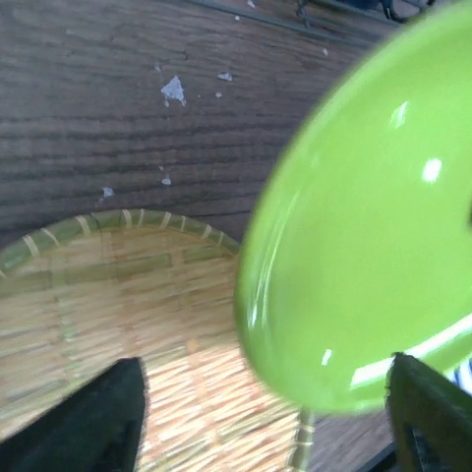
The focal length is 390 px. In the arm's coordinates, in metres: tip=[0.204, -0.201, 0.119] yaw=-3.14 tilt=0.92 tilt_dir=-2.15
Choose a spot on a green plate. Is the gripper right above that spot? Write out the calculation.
Green plate: pixel (369, 265)
Where the gripper would land: (130, 368)
Offset right in the image ≈ 0.047 m
Offset up in the image ≈ 0.036 m
Image right, in the arm's axes = (cos(yaw), sin(yaw)) = (cos(-3.14), sin(-3.14)) = (-1.000, -0.002)
Image up, in the arm's axes = (-sin(yaw), cos(yaw)) = (0.002, -1.000)
Move = offset right · image right + offset up · image up = 0.047 · (-1.000, -0.002) + 0.036 · (0.002, -1.000) = (-0.047, -0.036) m
Goal = tip + move = (0.204, -0.201) + (-0.047, -0.036) = (0.157, -0.237) m
Distance to move = √((-0.047)² + (-0.036)²) = 0.059 m
Lined up (within 0.02 m)? 0.059 ≥ 0.02, so no
